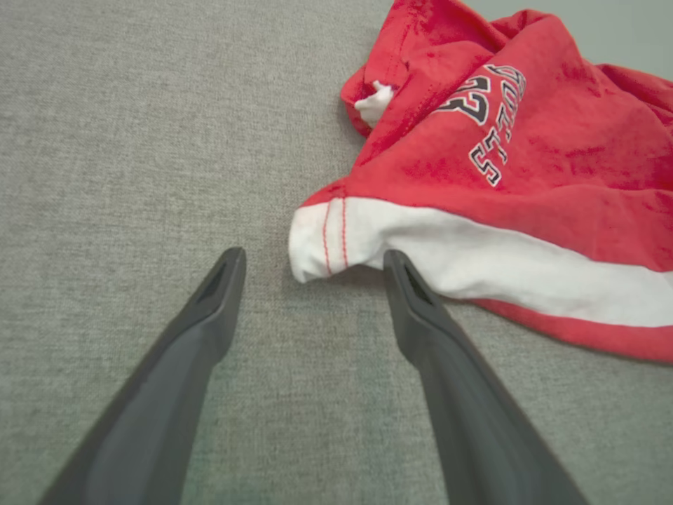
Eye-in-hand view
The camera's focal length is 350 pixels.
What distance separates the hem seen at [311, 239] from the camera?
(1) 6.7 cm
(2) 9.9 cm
2
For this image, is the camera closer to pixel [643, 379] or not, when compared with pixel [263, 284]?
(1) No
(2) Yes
1
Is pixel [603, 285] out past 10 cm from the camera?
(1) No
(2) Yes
2
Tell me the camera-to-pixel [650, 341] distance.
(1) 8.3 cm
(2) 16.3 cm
2
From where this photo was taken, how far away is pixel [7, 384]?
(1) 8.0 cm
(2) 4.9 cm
1
